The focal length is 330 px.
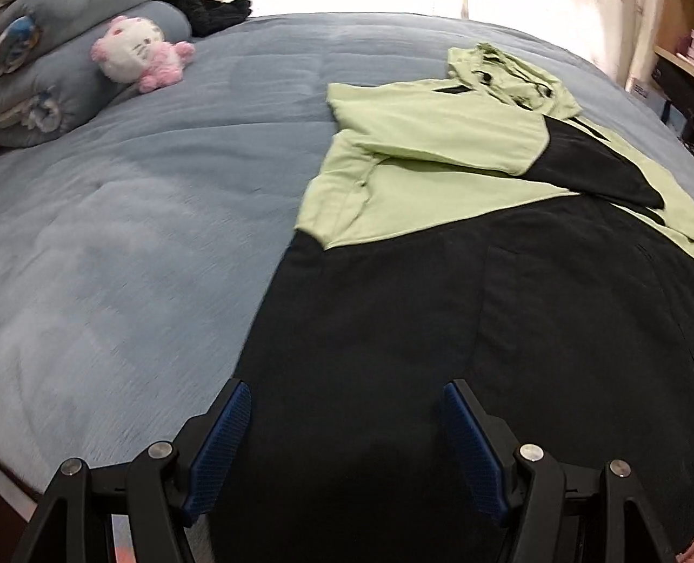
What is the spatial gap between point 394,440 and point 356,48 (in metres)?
0.732

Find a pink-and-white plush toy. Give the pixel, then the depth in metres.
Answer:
[138, 56], 0.446 metres

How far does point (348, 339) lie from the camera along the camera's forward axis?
0.160 m

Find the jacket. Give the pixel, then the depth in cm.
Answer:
(479,323), 17.0 cm

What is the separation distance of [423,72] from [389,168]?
1.198 feet

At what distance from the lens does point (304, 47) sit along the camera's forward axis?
0.603 metres

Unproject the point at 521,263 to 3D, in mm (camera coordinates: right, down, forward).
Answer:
(117, -14, 202)

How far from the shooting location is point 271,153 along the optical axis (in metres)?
0.310

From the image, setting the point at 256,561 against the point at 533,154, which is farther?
the point at 533,154

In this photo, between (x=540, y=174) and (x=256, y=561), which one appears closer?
(x=256, y=561)

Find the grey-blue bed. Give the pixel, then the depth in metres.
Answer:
[117, 257], 0.217 metres

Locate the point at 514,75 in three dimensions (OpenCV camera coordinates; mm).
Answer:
(348, -436, 534)

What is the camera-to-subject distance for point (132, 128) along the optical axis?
1.331ft

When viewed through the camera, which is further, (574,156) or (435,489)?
(574,156)

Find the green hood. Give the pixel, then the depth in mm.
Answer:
(512, 77), 511 mm

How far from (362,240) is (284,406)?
118mm

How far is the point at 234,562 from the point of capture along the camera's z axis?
88 mm

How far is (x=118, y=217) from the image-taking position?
0.829 ft

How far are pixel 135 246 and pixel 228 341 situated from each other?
13.0 cm

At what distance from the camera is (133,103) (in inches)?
19.11

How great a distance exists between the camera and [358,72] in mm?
488
